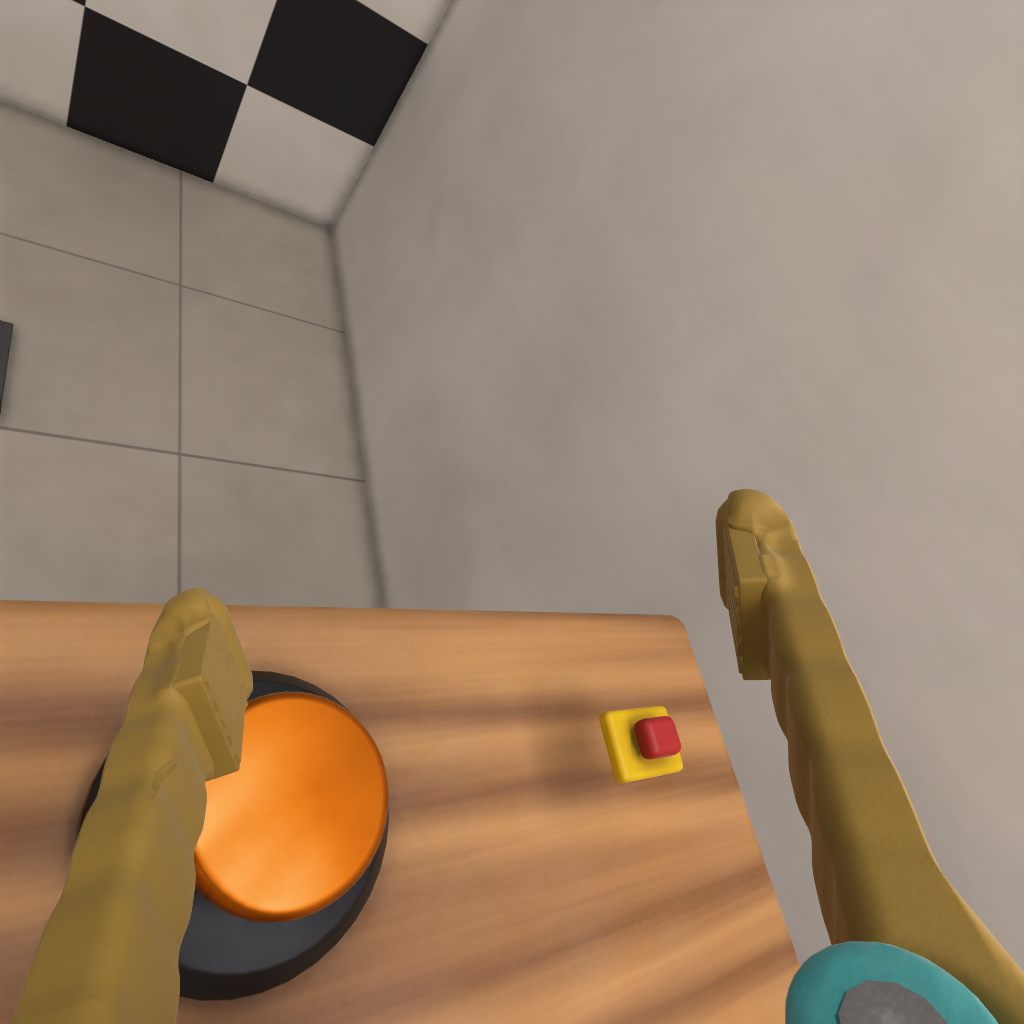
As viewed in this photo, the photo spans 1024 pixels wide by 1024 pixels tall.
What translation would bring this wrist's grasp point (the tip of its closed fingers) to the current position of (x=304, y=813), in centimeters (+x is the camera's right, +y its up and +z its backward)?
(-5.8, -7.7, -4.0)

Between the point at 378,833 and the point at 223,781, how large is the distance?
55 millimetres

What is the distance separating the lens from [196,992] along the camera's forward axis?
0.210m

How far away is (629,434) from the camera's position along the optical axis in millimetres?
798

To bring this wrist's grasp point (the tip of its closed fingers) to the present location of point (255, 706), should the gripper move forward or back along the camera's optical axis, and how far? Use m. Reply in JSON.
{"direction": "forward", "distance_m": 0.047}

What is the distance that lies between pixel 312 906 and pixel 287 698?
0.211ft

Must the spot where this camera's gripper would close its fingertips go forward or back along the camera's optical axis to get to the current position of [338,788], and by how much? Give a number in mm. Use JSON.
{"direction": "forward", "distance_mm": 50}

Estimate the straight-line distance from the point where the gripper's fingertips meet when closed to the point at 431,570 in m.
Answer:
0.959

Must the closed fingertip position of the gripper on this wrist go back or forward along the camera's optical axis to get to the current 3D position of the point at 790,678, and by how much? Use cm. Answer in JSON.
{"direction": "back", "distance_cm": 6.6}

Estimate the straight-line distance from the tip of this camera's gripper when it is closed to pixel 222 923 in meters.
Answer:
0.145

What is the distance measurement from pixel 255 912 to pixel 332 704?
66mm

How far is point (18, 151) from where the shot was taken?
1252mm

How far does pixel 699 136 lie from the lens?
76.2 cm

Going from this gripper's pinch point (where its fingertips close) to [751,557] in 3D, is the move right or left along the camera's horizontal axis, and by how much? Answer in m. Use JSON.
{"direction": "right", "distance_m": 0.060}

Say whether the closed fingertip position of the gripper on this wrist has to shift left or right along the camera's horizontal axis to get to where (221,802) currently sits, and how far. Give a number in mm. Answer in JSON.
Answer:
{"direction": "left", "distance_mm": 80}

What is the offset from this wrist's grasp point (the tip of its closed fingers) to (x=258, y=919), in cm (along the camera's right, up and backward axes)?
(-6.6, -10.0, -2.1)

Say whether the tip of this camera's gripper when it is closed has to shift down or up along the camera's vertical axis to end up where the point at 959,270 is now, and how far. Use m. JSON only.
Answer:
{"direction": "up", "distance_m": 0.215}

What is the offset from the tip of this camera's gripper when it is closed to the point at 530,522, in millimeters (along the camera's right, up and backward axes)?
(35, 6, -753)

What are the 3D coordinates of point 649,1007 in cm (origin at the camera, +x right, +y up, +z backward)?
(6.4, -23.2, -31.1)

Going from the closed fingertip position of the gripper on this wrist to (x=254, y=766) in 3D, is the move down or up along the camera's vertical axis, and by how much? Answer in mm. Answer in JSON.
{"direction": "down", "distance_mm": 61}
